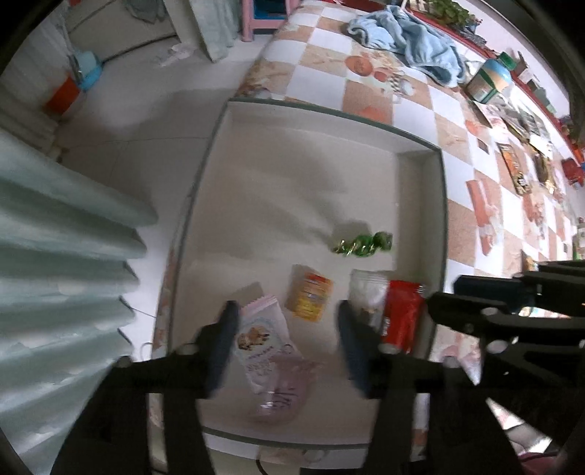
Which side of the pink pouch at x=263, y=336, right or left in the camera view, faces away from the green foil candy at x=364, y=244?
(A) left (B) right
(A)

Pick the item nearer the photo's right edge: the orange-yellow snack pack at x=309, y=298 or the red packet at x=400, y=314?
(A) the red packet (B) the orange-yellow snack pack
(A)

To reach the shallow white box at x=421, y=146 from the image centre, should the gripper move away from or towards the image's right edge?
(A) towards (B) away from
(A)

Turned a quarter turn counterclockwise, would the red packet at x=400, y=314 sit above the orange-yellow snack pack at x=309, y=298 in the picture?
(A) no (B) yes
(B)

If the camera panned right, would the shallow white box at x=421, y=146's distance from the centre of the view grow?
(A) yes (B) no
(B)

